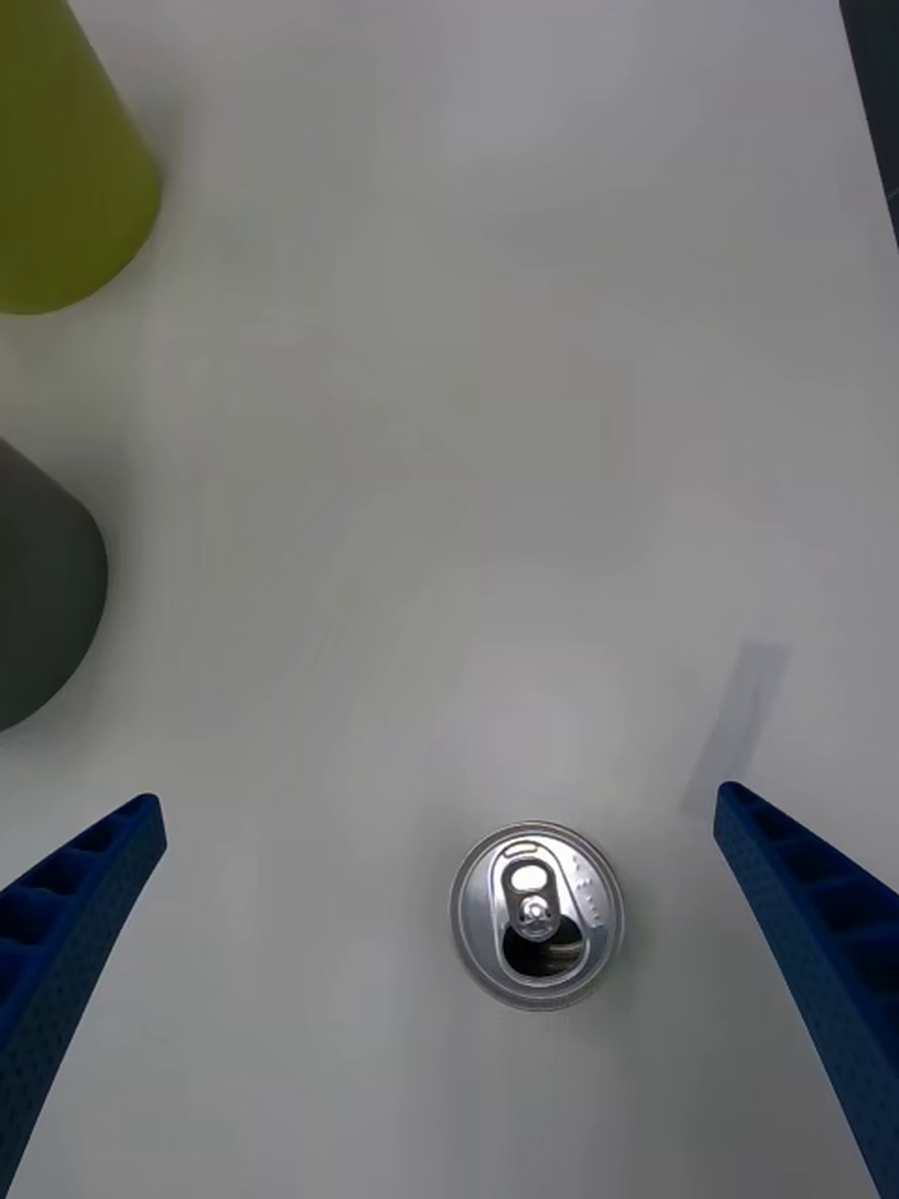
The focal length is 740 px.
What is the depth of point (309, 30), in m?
0.510
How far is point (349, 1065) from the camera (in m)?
0.314
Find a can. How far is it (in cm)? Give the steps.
Location: (534, 913)
Opposite edges: (538, 821), (538, 1008)
Span in pixels = 1008 - 821 = 187 px
Actual span ≈ 5.2 cm
Depth = focal length · actual span / span in pixels = 740 · 5.2 / 187 = 20.6 cm
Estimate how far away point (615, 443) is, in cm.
37.2
